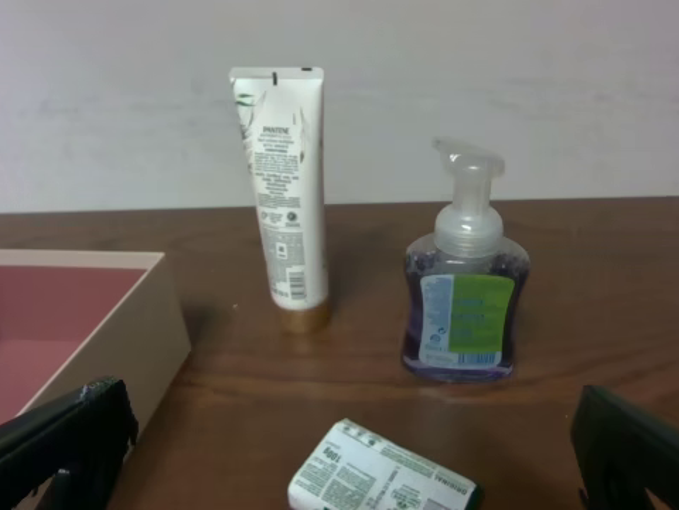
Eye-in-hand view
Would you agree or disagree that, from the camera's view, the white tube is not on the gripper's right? Agree.
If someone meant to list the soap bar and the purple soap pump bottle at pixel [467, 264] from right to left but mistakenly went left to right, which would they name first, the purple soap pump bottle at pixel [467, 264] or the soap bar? The soap bar.
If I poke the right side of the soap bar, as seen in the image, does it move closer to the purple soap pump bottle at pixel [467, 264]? No.
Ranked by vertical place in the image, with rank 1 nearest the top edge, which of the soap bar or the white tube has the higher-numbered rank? The soap bar.
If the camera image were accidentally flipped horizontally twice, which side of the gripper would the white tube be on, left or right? Left.
